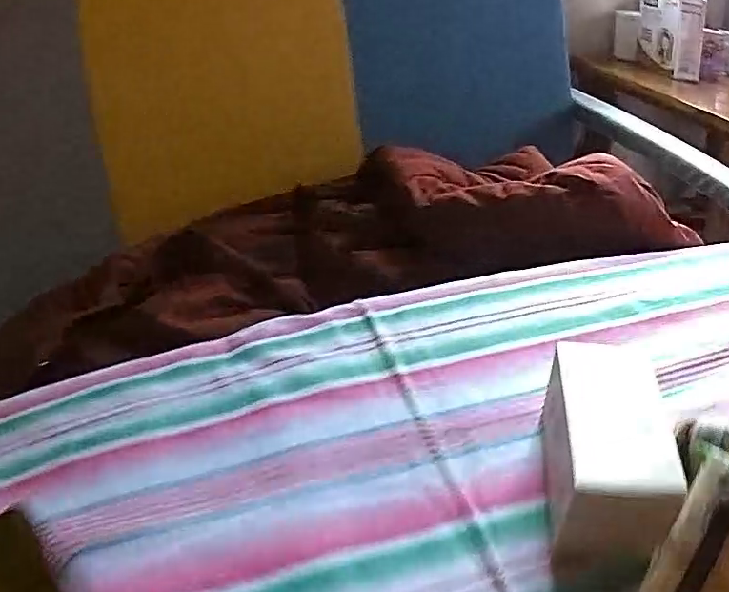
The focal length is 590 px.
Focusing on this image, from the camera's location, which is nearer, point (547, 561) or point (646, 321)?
point (547, 561)

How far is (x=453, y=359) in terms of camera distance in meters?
0.36

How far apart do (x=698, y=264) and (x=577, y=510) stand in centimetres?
33.3

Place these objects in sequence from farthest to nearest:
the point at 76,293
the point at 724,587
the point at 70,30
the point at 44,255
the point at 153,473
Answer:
the point at 44,255 → the point at 70,30 → the point at 76,293 → the point at 153,473 → the point at 724,587

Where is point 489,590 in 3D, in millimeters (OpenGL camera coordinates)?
(54, -126, -225)

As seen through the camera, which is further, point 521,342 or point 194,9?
point 194,9

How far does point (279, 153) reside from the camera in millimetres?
861

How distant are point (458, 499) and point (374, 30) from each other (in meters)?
0.76

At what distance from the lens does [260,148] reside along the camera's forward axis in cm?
85.2

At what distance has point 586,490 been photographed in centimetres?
21.3

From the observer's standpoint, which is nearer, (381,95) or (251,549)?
(251,549)

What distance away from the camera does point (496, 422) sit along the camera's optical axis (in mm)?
313

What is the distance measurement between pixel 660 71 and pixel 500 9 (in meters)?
0.49

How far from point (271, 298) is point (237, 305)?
37 mm

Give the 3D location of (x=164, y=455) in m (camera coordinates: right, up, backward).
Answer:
(-0.116, -0.086, -0.314)

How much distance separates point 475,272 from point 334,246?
179 millimetres

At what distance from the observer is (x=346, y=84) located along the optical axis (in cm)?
85.1

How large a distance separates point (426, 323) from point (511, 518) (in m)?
0.17

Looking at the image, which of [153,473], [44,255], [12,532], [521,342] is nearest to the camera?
[12,532]

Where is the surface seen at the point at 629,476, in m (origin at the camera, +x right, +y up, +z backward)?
(0.108, -0.070, -0.213)

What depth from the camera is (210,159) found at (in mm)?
841

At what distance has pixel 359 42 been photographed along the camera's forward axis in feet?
2.75

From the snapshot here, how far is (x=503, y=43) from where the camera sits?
88.6cm
